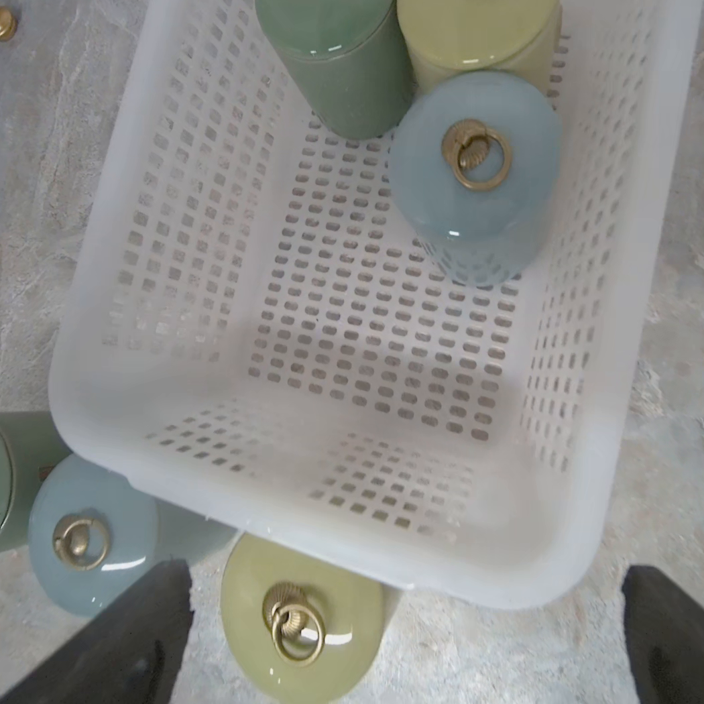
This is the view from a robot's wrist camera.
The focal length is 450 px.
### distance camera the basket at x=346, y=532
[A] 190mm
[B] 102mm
[A] 190mm

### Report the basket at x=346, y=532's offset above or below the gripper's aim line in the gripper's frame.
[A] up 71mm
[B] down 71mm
[B] down 71mm

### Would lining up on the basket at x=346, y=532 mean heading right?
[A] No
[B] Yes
[A] No

